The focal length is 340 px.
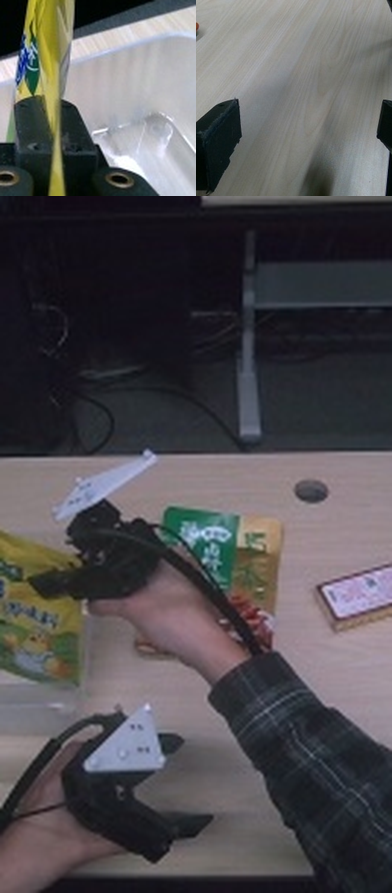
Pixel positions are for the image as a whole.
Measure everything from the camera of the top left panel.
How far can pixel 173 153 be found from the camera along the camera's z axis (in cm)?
32.4

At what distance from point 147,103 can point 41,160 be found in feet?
0.880

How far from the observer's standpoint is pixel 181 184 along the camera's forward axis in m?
0.305

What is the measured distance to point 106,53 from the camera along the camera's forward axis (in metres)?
0.275

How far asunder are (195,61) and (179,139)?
0.076 meters

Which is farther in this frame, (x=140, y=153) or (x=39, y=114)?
(x=140, y=153)

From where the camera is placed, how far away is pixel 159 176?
1.012 ft

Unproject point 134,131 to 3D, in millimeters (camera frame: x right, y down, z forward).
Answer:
(32, 31, 335)

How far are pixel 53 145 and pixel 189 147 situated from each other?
0.873ft

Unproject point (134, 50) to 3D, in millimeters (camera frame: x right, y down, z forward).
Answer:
(27, -38, 286)

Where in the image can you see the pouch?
(50,11)

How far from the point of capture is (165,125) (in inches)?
13.37

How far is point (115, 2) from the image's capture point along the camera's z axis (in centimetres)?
112.5

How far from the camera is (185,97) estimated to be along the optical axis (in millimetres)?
320

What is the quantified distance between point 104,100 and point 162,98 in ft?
0.188

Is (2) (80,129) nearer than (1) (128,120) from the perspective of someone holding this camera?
Yes

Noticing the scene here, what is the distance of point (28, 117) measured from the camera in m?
0.089

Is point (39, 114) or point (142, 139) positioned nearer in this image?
point (39, 114)
